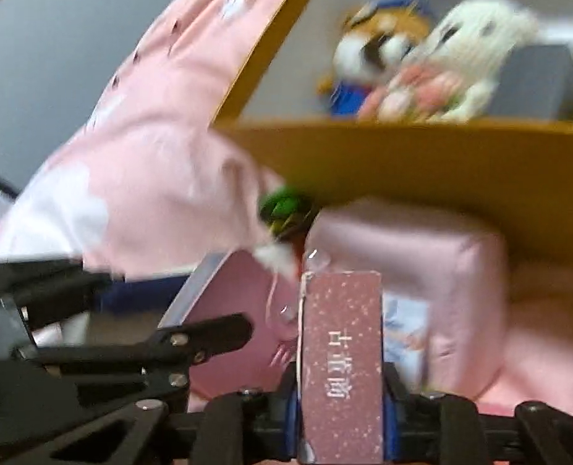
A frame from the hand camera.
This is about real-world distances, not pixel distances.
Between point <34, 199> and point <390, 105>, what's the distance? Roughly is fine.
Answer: About 25 centimetres
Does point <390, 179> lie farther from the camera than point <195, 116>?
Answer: No
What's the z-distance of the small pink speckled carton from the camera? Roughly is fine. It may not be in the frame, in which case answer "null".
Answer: About 11 centimetres
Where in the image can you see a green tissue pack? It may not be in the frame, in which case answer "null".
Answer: null
